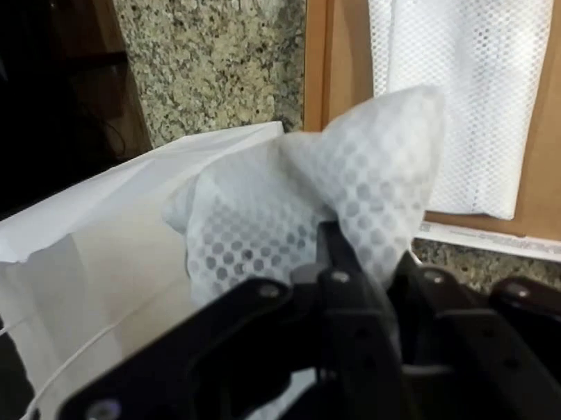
Now determine: pixel 530,401 or pixel 136,224, which is farther from the camera?
A. pixel 530,401
B. pixel 136,224
B
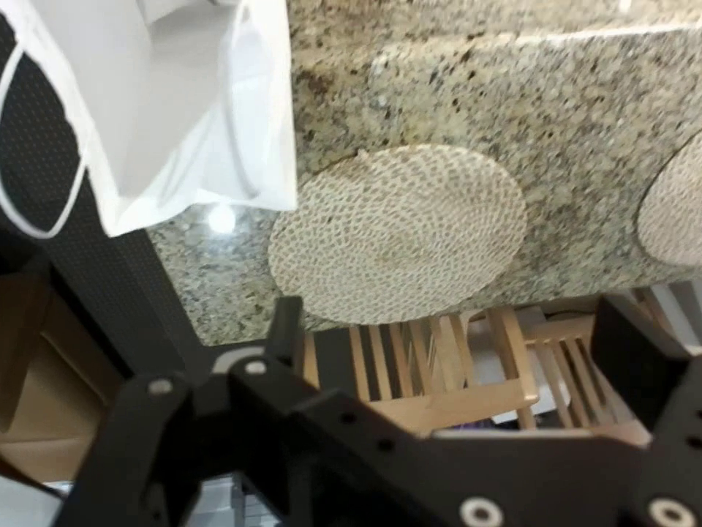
Now determine: pixel 591,218 or pixel 175,228, which is farther from the camera?
A. pixel 591,218
B. pixel 175,228
A
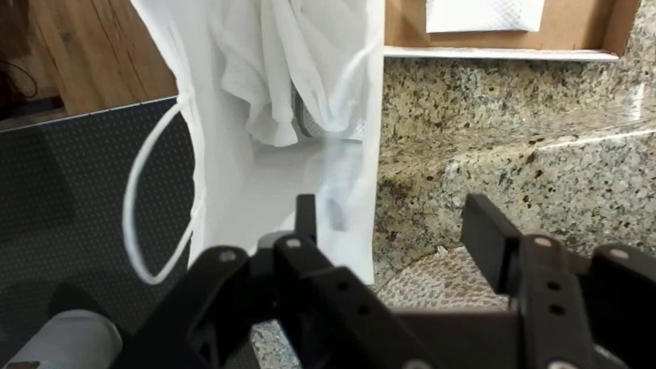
Now determine: pixel 100,283 or pixel 338,272, which is farther from the camera?
A. pixel 338,272
B. pixel 100,283
B
